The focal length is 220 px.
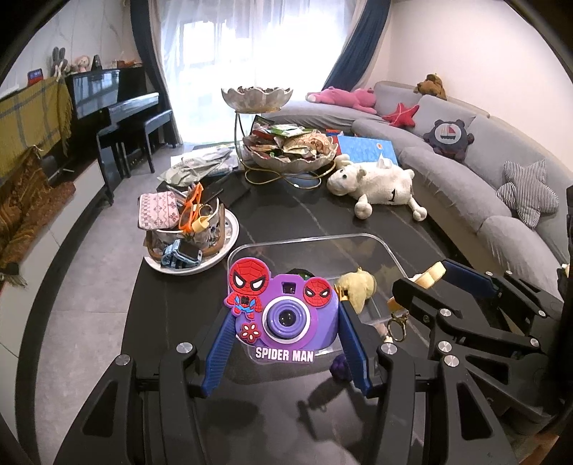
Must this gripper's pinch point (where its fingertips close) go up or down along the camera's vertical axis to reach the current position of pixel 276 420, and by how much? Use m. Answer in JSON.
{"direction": "down", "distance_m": 0.184}

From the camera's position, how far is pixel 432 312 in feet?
0.340

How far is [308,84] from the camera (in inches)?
85.18

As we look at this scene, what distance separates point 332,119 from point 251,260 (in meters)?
2.003

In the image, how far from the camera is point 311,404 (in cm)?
23.8

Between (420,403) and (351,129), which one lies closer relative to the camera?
(420,403)

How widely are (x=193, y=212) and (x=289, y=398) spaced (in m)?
0.349

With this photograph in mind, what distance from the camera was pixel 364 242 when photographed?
13.66 inches

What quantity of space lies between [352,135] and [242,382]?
198.4 cm

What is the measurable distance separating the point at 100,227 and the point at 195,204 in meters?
1.289

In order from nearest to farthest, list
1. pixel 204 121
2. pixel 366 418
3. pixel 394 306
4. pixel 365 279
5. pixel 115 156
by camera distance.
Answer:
pixel 394 306 → pixel 366 418 → pixel 365 279 → pixel 115 156 → pixel 204 121

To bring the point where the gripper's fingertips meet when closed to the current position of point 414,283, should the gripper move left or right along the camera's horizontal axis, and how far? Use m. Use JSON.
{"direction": "right", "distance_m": 0.084}

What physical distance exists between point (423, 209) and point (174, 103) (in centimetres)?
274.8

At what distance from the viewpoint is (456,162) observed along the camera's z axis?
1089 mm

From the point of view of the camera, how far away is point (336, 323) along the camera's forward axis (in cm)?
11.1

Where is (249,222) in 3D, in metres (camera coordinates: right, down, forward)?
(-0.087, -0.061, 0.503)

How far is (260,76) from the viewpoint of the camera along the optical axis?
2.031 m

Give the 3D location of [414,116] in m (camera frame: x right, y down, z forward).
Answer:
(1.192, -1.241, 1.537)

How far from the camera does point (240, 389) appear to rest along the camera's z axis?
249 mm

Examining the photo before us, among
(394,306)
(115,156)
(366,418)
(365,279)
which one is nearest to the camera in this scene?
(394,306)

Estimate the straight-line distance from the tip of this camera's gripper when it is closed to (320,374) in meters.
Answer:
0.203

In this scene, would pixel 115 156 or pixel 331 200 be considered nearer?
pixel 331 200

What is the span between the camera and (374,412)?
223 millimetres

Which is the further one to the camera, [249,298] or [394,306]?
[394,306]

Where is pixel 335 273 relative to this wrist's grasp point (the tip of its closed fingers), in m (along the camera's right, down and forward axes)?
(0.086, 0.010, 0.254)

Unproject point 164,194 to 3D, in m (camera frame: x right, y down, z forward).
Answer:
(-0.248, -0.111, 0.391)

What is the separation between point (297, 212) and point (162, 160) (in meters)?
2.027
